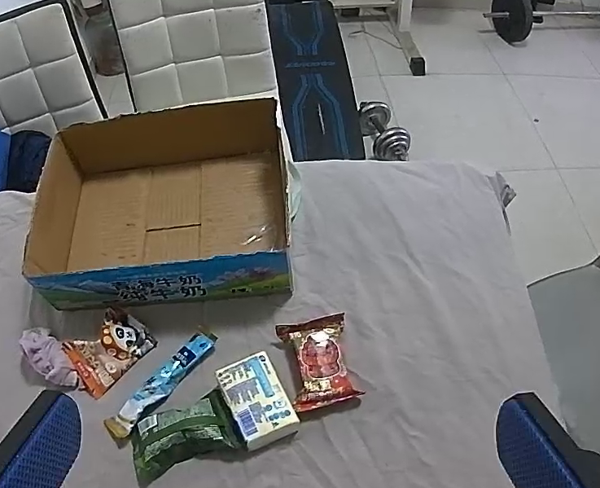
the surface at (435, 49) farther than the long blue packet at (169, 375) by: 62.4 in.
green bag pixel: (181, 433)
pixel of the orange panda snack bag: (112, 351)
pixel of the red packet: (320, 363)
range to the surface at (28, 130): 46.5 in.
